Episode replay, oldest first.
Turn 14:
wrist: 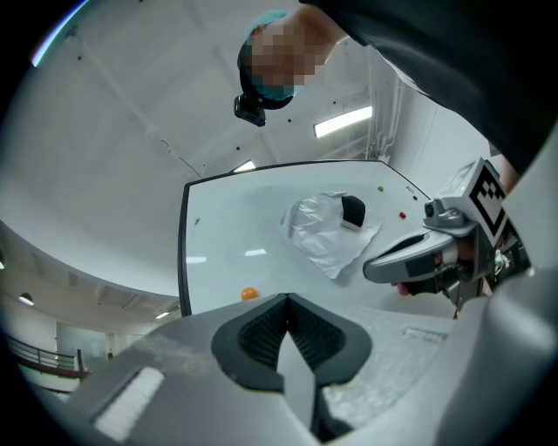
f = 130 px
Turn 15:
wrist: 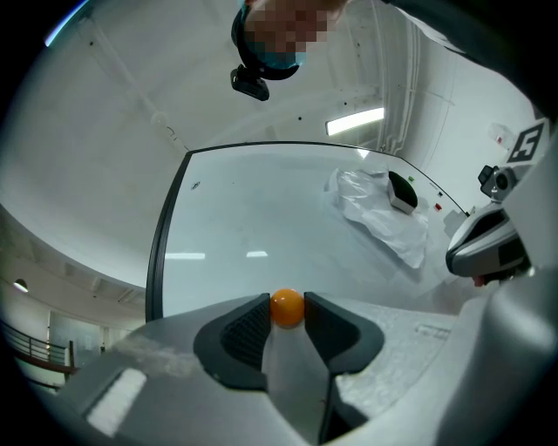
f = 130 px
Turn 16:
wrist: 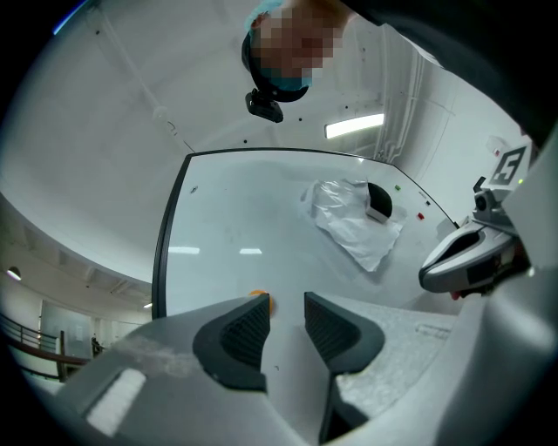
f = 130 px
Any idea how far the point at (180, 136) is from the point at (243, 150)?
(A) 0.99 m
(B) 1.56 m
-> (B)
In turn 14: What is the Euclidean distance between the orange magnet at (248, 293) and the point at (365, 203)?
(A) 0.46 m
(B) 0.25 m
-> (A)
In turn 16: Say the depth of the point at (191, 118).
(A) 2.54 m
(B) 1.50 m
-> (B)
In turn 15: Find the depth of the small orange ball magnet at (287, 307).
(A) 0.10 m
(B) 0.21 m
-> (A)
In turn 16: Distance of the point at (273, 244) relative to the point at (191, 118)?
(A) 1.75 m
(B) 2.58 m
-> (B)
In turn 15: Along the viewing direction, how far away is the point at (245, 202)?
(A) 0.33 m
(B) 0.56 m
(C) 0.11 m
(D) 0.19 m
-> (D)
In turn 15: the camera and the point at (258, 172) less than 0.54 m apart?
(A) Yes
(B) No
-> (A)
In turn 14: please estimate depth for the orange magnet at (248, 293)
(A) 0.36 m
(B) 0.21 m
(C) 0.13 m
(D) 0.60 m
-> (B)
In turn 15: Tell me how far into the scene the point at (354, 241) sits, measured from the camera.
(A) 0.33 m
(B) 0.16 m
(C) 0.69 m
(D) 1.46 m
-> (B)
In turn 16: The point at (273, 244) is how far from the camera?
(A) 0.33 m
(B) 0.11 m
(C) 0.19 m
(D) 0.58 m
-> (C)
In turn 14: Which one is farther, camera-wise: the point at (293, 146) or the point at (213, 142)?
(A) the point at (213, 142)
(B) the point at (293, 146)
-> (B)
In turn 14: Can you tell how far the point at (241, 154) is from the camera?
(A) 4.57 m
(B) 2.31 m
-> (B)
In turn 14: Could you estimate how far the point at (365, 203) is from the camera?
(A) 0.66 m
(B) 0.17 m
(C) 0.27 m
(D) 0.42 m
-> (D)
